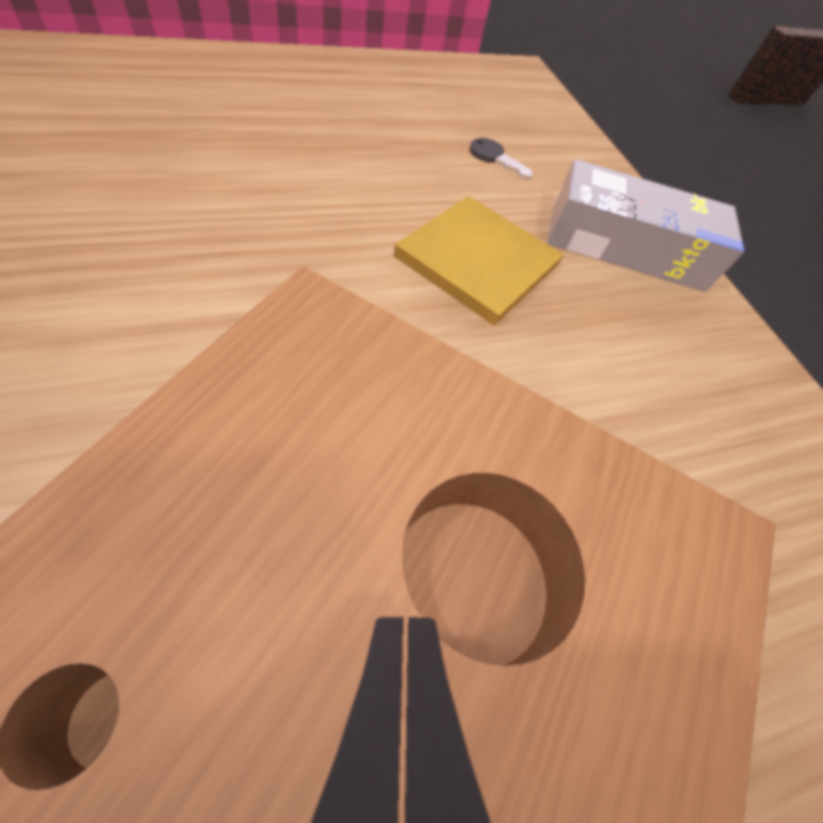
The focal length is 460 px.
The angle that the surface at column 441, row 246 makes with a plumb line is 90°.
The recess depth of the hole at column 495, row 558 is 2.6 centimetres.
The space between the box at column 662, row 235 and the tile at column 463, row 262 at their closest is 1.0 centimetres.
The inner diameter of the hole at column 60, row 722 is 2.0 centimetres.
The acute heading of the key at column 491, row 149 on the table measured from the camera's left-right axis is 51°.
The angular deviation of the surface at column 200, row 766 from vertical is 90°.
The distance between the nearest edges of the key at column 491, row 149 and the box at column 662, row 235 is 2.4 centimetres.
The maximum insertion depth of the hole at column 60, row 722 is 2.7 centimetres.
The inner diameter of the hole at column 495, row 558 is 4.8 centimetres.
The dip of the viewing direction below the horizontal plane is 57°.
